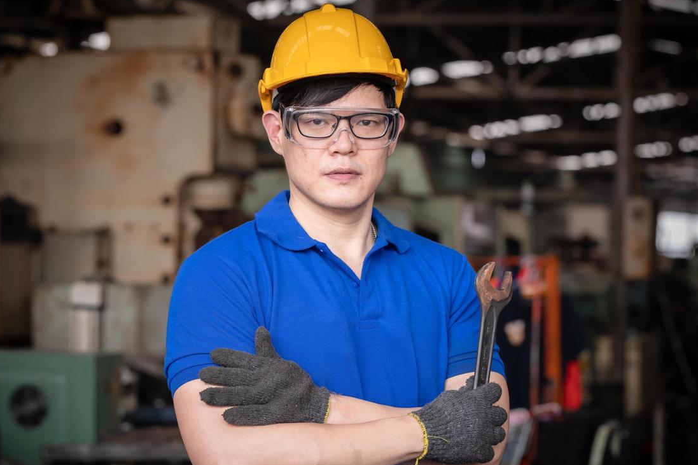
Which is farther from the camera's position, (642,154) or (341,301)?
(642,154)

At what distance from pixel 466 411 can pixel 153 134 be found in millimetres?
2614

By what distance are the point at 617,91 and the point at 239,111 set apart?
381cm

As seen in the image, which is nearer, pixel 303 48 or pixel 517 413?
pixel 303 48

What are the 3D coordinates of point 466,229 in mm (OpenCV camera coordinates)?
(685, -18, 5220)

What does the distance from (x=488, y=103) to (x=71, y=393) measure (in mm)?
12538

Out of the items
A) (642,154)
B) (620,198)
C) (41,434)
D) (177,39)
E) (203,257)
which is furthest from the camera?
(642,154)

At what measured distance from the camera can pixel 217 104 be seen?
355 cm

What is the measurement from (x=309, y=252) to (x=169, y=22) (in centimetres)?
254

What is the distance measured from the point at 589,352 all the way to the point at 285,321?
15.2ft

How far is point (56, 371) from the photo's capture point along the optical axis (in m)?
2.97

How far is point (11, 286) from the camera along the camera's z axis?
140 inches

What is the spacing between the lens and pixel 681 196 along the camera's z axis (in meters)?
26.4

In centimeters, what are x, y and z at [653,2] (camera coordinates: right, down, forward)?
(341, -257, 1013)

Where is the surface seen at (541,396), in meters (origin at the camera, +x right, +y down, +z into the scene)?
(0.86, 0.73, 3.99)

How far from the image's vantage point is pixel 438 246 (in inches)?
60.0

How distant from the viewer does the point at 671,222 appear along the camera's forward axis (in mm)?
26285

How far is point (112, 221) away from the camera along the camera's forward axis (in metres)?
3.64

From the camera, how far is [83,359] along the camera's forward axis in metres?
2.93

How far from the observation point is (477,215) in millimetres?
5504

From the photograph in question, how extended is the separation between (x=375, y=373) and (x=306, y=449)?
0.67 ft

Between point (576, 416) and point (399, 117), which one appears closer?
point (399, 117)

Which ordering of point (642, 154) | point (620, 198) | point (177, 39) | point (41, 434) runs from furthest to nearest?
point (642, 154) → point (620, 198) → point (177, 39) → point (41, 434)
